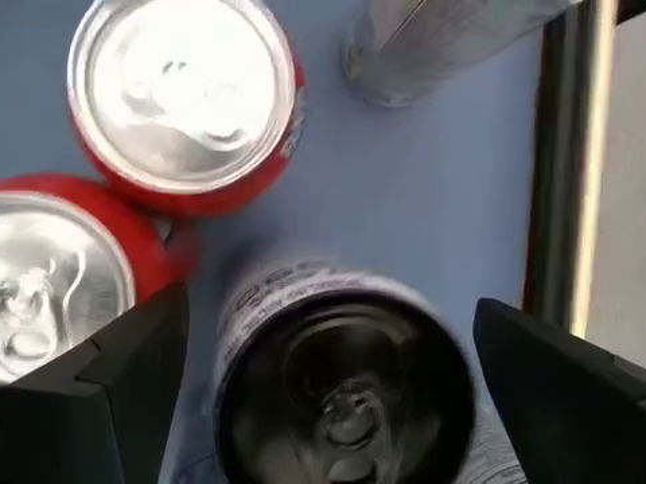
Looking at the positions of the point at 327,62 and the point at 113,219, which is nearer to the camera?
the point at 113,219

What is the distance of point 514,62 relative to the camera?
9.96 inches

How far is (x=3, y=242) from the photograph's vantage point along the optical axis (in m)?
0.091

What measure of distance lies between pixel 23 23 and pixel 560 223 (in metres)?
0.297

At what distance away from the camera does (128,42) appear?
0.309 feet

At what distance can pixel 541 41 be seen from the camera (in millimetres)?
256

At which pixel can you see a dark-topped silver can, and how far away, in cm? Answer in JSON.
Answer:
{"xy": [338, 370], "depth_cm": 8.5}

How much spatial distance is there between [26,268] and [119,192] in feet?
0.087

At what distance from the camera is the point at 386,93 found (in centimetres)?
21.1

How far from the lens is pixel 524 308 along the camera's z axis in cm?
26.5

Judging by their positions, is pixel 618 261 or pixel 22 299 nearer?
pixel 22 299

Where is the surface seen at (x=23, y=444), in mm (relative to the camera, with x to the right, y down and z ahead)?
(-26, 18, 36)

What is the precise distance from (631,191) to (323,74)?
0.222 metres

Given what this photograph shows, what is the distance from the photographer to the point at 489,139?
252mm

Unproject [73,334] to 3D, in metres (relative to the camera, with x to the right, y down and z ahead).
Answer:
(-0.056, 0.021, 0.093)

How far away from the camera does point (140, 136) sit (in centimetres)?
9.5

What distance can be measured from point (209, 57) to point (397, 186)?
160mm

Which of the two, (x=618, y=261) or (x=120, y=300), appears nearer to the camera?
(x=120, y=300)
